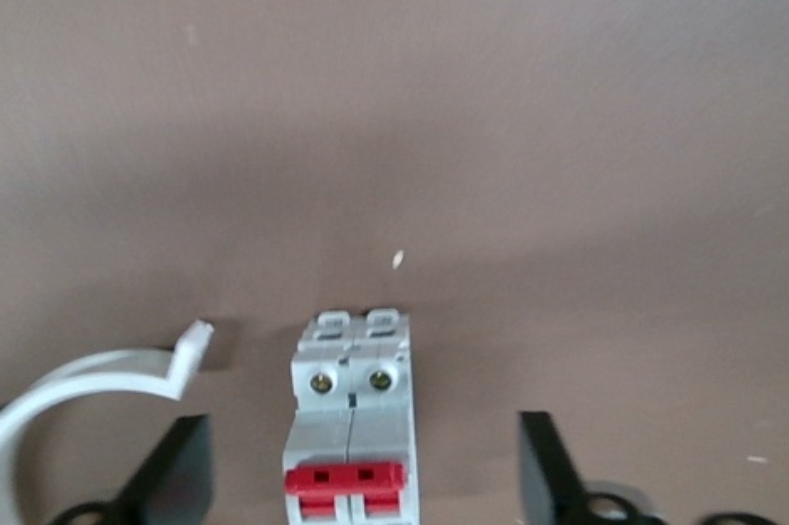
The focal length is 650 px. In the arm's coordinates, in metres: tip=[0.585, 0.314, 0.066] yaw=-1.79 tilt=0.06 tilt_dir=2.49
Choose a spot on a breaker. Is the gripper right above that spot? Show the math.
Breaker: at (348, 455)
Going straight down, the gripper lands at: (371, 383)
Gap right in the picture ≈ -0.005 m
Gap up in the picture ≈ -0.011 m
Picture right, in the arm's axes = (cos(yaw), sin(yaw)) = (cos(-1.79), sin(-1.79)) = (-0.217, -0.976)
Picture up, in the arm's axes = (-sin(yaw), cos(yaw)) = (0.976, -0.217)
Move = gap right · picture right + gap up · picture up = -0.005 · (-0.217, -0.976) + (-0.011) · (0.976, -0.217) = (-0.010, 0.007) m
New position = tip + move = (0.585, 0.314) + (-0.010, 0.007) = (0.575, 0.321) m
Length of the move = √((-0.010)² + 0.007²) = 0.012 m
Lined up (within 0.02 m)? 0.012 < 0.02, so yes
